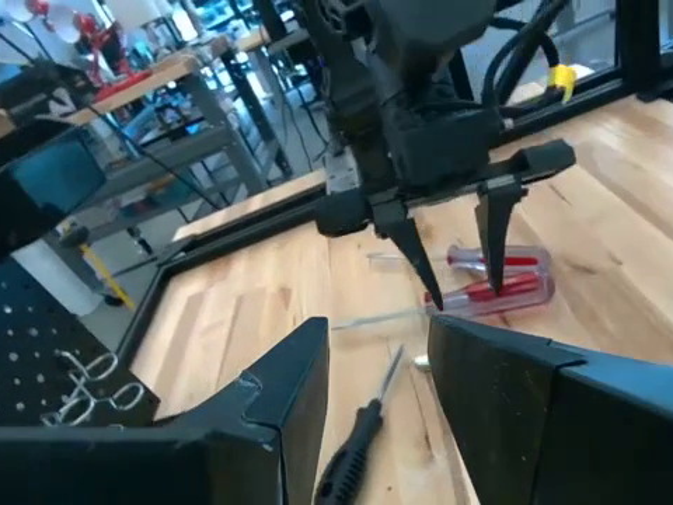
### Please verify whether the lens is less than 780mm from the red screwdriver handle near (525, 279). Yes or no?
yes

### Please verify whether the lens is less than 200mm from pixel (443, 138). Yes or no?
no

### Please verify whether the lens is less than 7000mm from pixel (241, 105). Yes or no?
yes

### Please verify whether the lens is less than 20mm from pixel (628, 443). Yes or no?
no

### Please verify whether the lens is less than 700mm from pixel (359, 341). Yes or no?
yes

